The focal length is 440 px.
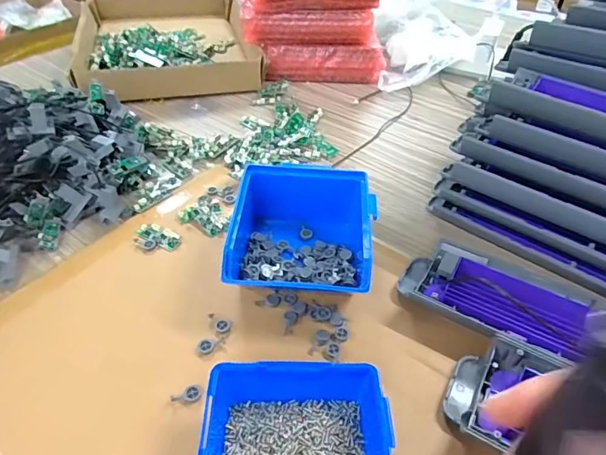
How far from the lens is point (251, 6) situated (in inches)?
26.71

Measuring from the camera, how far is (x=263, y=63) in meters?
0.681

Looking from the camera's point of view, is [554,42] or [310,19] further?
[310,19]

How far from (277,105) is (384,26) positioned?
0.356 metres

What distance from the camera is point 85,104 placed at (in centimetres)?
51.7

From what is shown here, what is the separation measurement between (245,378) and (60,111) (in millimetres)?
388

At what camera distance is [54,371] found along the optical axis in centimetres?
38.8

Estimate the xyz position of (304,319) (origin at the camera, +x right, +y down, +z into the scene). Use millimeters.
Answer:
(1, 77, 371)

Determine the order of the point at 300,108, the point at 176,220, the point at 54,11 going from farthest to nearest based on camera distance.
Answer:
the point at 54,11 → the point at 300,108 → the point at 176,220

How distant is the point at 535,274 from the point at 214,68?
20.62 inches

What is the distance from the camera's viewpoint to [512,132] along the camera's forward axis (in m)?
0.386

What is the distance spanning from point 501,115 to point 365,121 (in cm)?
27.5

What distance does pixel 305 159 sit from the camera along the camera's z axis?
1.825ft

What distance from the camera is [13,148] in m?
0.438

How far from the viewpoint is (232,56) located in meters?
0.795

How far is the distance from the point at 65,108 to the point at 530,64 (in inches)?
19.54

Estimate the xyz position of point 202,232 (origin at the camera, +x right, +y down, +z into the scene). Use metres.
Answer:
(-0.101, 0.005, 0.446)

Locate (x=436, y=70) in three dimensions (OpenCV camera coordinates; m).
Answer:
(0.220, -0.259, 0.731)

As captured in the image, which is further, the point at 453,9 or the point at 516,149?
the point at 453,9

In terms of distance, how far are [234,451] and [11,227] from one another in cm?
30.9

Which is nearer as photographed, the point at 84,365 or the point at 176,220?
the point at 84,365

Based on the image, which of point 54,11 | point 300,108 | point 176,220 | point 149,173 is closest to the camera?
point 176,220

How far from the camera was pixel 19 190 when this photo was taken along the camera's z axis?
44.5 cm
